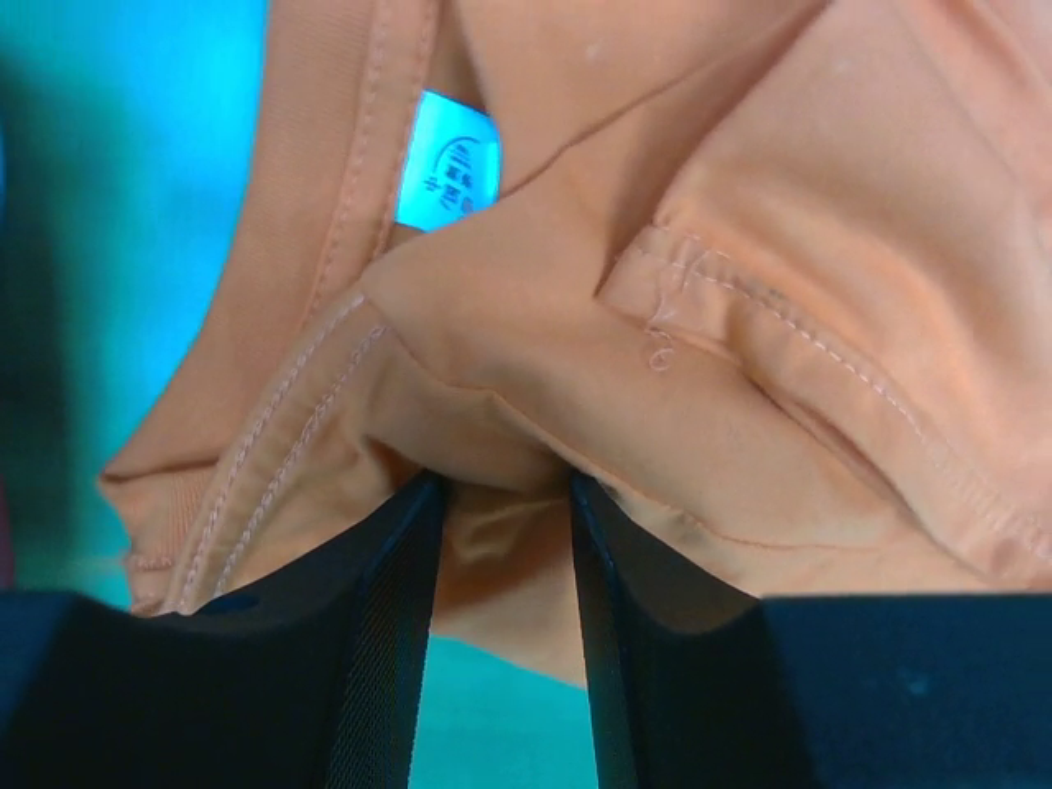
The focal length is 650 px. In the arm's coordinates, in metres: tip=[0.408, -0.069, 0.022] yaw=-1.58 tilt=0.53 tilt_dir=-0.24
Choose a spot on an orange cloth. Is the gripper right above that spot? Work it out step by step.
Orange cloth: pixel (750, 291)
Where the gripper would land: (502, 483)
Error right in the image ≈ 0.050 m
Error up in the image ≈ 0.044 m
Image right, in the arm's axes = (cos(yaw), sin(yaw)) = (cos(-1.58), sin(-1.58)) = (-0.009, -1.000)
Image up, in the arm's axes = (-sin(yaw), cos(yaw)) = (1.000, -0.009)
Move = error right × image right + error up × image up = 0.050 × (-0.009, -1.000) + 0.044 × (1.000, -0.009) = (0.044, -0.050) m
Target = tip + move = (0.408, -0.069) + (0.044, -0.050) = (0.452, -0.119) m
Length of the move = √(0.044² + (-0.050)²) = 0.067 m
Lined up (within 0.02 m)? 0.067 ≥ 0.02, so no
